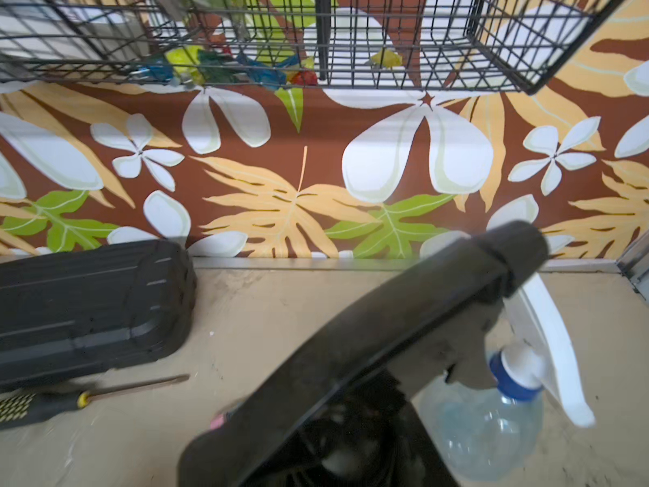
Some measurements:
The z-distance from the camera to the spot at pixel [120, 455] is 275 millimetres.
The z-distance from the camera to the spot at pixel [497, 463] is 207 millimetres.
The z-distance from the camera to the spot at pixel [602, 174] is 325 millimetres.
The z-distance from the camera to the spot at pixel [63, 427] is 295 millimetres.
The z-distance from the camera to the spot at pixel [212, 175] is 366 millimetres.
The z-distance from the camera to the spot at pixel [422, 145] is 317 millimetres.
The spot at pixel [444, 194] has a depth from the camera of 362 millimetres.
